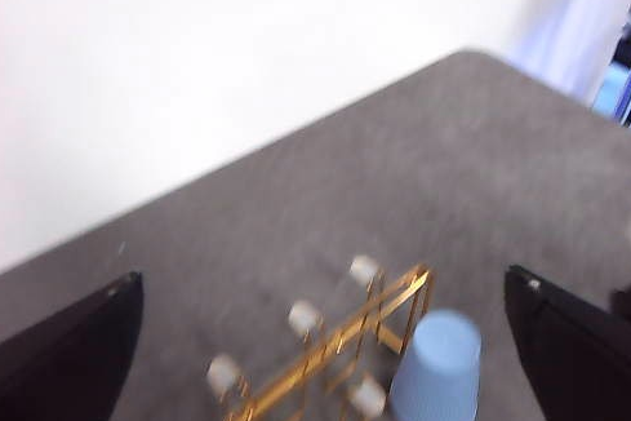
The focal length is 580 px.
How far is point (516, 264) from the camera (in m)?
0.759
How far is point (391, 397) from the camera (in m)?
0.572
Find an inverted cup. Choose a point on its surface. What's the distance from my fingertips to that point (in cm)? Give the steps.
Where the fingertips would meet: pixel (324, 288), depth ≈ 13.3 cm
Inverted cup: pixel (436, 379), depth ≈ 49.4 cm
Forward = object depth - fingertip depth = 49.4 - 13.3 = 36.1 cm
Right of the fingertips ≈ 9.4 cm
Down from the fingertips ≈ 14.9 cm
Total distance = √(forward² + right² + down²) = √(36.1² + 9.4² + 14.9²) = 40.2 cm
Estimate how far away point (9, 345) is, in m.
0.095
